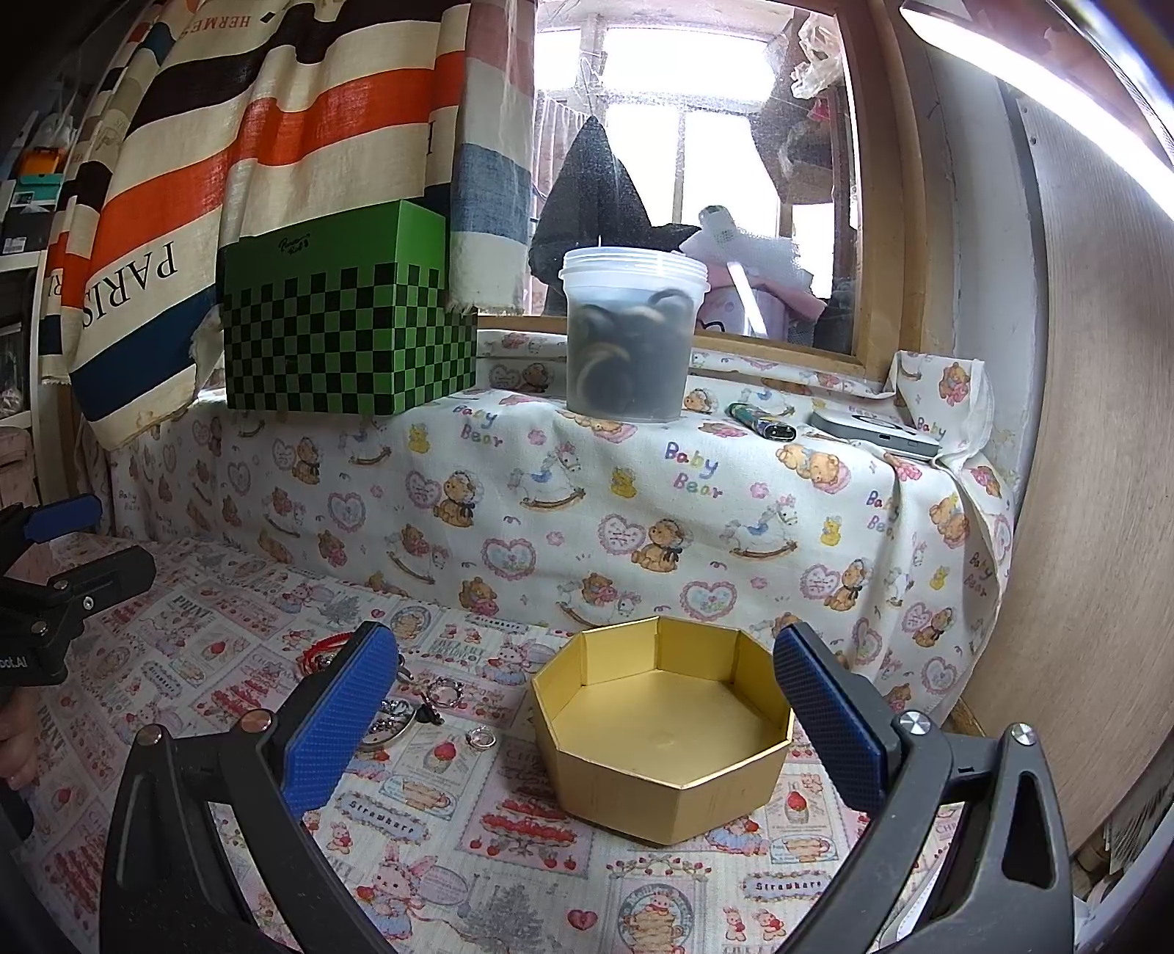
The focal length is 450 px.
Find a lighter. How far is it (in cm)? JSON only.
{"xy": [768, 425], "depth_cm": 25.7}
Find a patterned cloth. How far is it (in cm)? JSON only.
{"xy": [454, 846], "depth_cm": 13.5}
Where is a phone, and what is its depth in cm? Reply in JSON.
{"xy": [907, 442], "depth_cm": 25.4}
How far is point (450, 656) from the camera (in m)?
0.255
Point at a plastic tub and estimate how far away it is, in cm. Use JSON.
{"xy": [633, 303], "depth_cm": 24.2}
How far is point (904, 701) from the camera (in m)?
0.274
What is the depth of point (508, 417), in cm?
26.3
